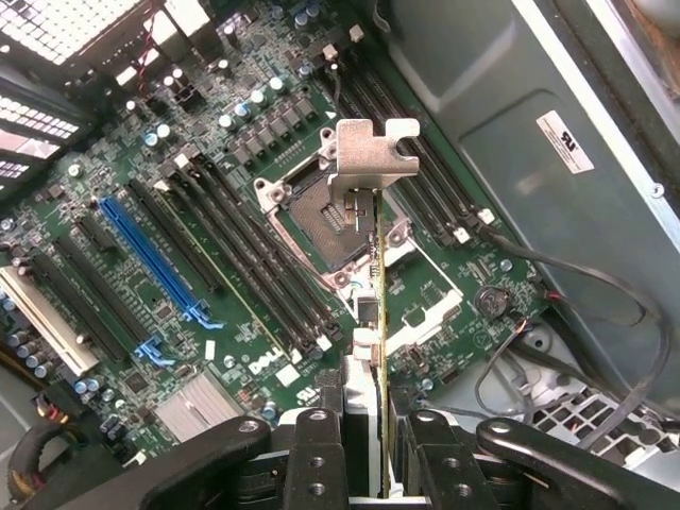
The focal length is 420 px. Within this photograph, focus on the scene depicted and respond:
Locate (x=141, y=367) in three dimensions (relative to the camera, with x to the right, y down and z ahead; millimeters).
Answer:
(-138, 75, 291)

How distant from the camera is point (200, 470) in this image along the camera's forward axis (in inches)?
3.54

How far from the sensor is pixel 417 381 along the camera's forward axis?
299 mm

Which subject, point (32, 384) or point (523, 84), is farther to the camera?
point (32, 384)

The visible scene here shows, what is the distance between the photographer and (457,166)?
28.5 cm

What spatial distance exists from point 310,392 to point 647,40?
13.74 inches

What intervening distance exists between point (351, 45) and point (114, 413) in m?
0.30

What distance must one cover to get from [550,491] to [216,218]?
241 mm

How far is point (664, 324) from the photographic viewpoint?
196 millimetres

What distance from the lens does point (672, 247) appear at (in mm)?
148

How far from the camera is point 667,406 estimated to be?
26.0 cm

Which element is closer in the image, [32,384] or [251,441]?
[251,441]

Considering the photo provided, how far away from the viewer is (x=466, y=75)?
21.8cm

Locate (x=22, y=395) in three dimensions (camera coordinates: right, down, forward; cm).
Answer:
(-21.0, 9.0, 27.4)

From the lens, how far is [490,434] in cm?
10.6

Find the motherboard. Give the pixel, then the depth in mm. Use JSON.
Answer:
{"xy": [214, 320], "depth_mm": 289}

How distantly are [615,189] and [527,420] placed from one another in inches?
7.81

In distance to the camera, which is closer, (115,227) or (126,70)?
(126,70)

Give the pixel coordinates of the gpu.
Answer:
(378, 309)

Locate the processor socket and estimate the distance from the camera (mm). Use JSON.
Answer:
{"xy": [318, 218], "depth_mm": 283}
